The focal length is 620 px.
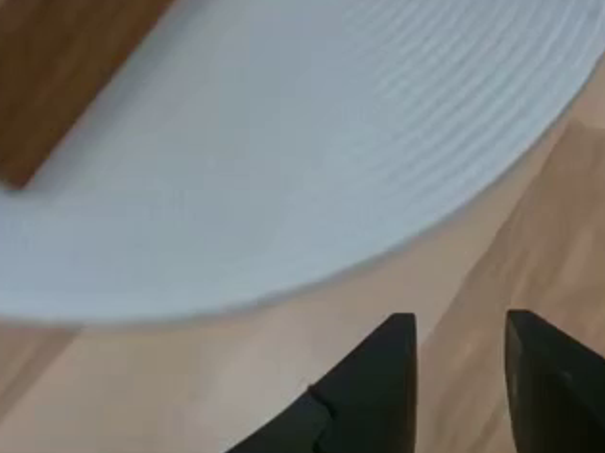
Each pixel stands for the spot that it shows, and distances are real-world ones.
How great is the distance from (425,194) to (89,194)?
114mm

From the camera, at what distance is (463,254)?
193 millimetres

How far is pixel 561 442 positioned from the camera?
0.072 metres

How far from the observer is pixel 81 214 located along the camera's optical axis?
22.2cm

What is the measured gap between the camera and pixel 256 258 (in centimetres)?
20.4

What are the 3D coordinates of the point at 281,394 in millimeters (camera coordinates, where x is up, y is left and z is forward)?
(-49, 6, 185)

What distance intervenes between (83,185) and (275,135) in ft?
0.221

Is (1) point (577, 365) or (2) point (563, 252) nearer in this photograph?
(1) point (577, 365)

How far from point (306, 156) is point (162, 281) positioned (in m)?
0.062

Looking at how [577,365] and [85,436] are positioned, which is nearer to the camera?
[577,365]

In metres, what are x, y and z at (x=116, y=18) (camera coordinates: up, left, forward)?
(0.074, 0.064, 0.234)

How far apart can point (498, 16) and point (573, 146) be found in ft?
0.190

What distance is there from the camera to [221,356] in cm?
19.3

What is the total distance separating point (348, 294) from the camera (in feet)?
0.636

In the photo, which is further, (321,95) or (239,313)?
(321,95)

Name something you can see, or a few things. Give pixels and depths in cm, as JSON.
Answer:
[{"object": "white disc", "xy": [363, 95], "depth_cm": 22.1}]

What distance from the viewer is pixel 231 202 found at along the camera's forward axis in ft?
0.702

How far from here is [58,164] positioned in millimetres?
233
